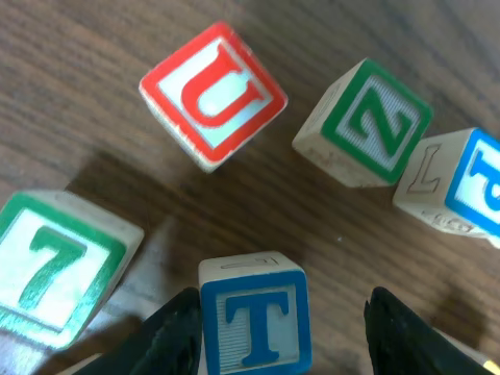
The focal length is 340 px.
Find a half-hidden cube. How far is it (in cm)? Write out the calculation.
Location: (254, 300)
Edge pixels: (203, 319), (308, 310)
Apparent span = √((308 − 203)² + (319 − 310)²) = 105 px
Actual span ≈ 2.9 cm
Depth = focal length × actual span ÷ apparent span = 340 × 2.9 ÷ 105 = 9.4 cm
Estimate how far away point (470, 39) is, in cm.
15.1
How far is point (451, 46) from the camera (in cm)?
14.8
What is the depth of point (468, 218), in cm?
11.2
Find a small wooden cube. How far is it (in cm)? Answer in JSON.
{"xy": [36, 279], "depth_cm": 8.1}
